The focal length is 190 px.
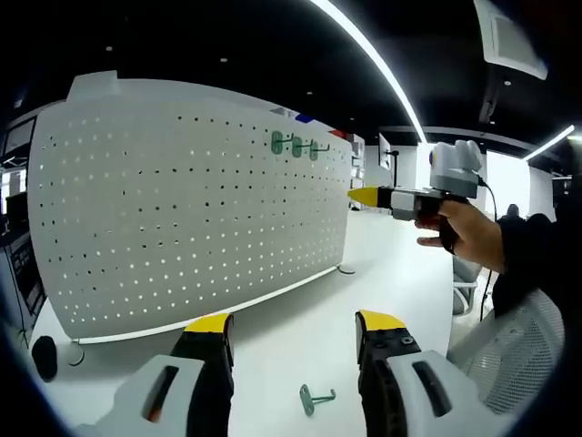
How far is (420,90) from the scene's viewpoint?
2209 millimetres

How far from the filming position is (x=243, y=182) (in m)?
0.304

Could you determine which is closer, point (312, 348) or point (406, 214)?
point (406, 214)

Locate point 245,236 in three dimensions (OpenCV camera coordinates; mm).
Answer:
(-83, 20, 326)

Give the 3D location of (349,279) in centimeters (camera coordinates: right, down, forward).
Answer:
(15.2, 14.9, 49.0)

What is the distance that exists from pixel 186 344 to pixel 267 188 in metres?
0.299

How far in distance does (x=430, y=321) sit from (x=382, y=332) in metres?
0.341

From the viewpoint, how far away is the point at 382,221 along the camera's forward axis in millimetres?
1450

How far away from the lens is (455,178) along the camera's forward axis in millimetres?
165

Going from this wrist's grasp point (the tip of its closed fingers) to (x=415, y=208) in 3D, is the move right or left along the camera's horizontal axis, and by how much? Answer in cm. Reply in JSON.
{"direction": "right", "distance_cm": 15.0}

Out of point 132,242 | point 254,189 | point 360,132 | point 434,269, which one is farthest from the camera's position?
point 360,132

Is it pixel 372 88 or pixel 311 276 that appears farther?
pixel 372 88

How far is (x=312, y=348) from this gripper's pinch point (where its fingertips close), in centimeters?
19.5

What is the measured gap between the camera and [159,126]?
0.191m

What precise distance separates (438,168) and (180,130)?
34.3 centimetres

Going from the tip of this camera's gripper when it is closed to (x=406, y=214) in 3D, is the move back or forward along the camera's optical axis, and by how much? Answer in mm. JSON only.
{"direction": "forward", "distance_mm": 89}

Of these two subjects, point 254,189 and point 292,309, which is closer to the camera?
point 254,189

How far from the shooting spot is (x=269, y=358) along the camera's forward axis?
0.230 m

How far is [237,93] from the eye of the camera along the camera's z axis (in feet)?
8.408

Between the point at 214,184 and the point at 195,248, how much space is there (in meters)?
0.101

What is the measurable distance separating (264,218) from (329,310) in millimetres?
222

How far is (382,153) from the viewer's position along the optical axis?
186.1 centimetres

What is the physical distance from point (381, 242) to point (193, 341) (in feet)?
3.023

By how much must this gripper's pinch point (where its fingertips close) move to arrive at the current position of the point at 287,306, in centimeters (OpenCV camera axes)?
(-0.8, 11.6, 24.5)

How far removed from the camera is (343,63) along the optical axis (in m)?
1.996

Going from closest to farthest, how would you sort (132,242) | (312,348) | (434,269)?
(132,242), (312,348), (434,269)

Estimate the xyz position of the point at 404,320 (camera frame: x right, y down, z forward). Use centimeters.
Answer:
(22.3, 19.1, 30.6)
